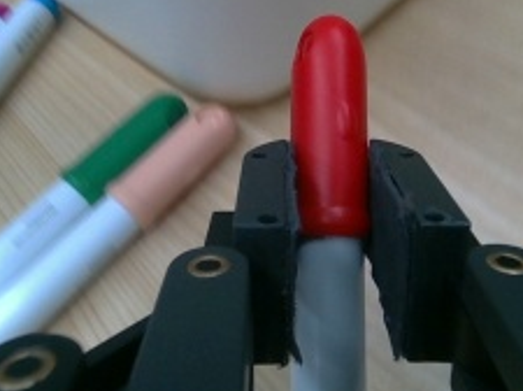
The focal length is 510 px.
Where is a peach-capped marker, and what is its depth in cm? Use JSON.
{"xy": [173, 164], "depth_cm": 15.7}
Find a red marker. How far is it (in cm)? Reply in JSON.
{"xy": [331, 66], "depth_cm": 10.8}
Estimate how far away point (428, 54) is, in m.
0.200
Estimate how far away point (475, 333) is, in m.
0.069
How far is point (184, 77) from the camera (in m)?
0.178
